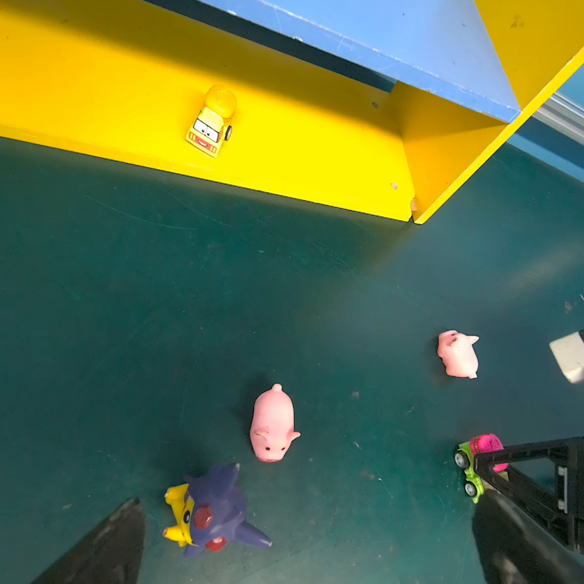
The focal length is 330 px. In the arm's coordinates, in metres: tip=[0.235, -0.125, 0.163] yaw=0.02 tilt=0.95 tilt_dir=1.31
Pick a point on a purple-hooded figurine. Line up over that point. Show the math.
Purple-hooded figurine: at (212, 515)
Spot straight below the gripper: (236, 499)
Offset right in the image: about -0.012 m
Offset up in the image: about -0.007 m
Image right, in the arm's axes = (cos(yaw), sin(yaw)) = (cos(0.02), sin(0.02)) = (1.000, 0.020)
Image up, in the arm's axes = (-sin(yaw), cos(yaw)) = (-0.020, 1.000)
Move = offset right * image right + offset up * image up = -0.012 * (1.000, 0.020) + (-0.007) * (-0.020, 1.000) = (-0.012, -0.007) m
Goal = tip + move = (0.235, -0.125) + (-0.012, -0.007) = (0.223, -0.132) m
Length of the move = sqrt((-0.012)^2 + (-0.007)^2) = 0.014 m
Lined up before the move (within 0.02 m)? 0.014 < 0.02, so yes
